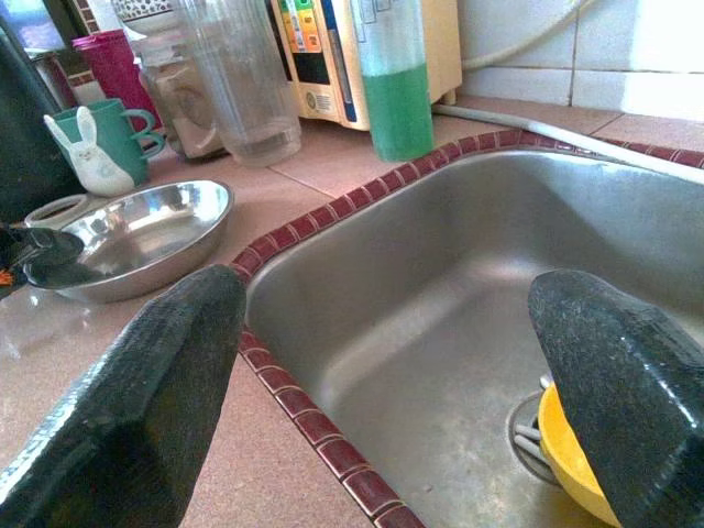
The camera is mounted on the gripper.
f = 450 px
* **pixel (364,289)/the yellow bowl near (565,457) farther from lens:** Pixel (364,289)
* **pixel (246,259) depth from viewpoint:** 33.4 centimeters
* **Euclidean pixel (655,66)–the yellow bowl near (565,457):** 33.3 centimeters
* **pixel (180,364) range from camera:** 6.7 centimeters
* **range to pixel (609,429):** 7.3 centimeters
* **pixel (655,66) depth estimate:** 37.7 centimeters
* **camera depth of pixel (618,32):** 38.6 centimeters
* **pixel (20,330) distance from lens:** 31.6 centimeters
